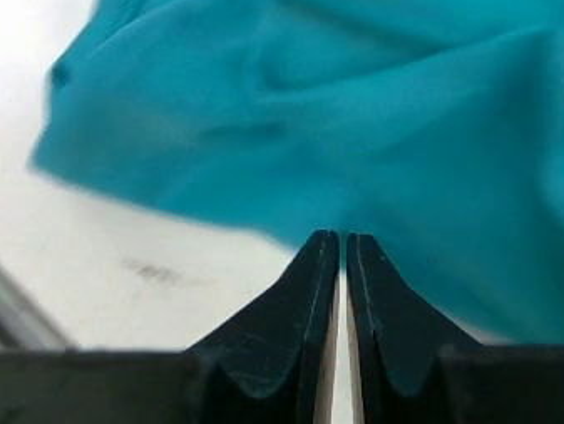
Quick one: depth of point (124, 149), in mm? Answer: Approx. 176 millimeters.
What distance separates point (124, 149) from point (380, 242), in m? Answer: Approx. 0.071 meters.
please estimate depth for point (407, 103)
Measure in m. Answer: Approx. 0.149 meters.
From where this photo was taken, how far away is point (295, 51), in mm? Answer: Approx. 161 millimeters.
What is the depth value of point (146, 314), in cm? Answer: Approx. 19.9 centimeters.
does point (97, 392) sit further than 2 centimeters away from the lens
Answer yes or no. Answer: Yes.
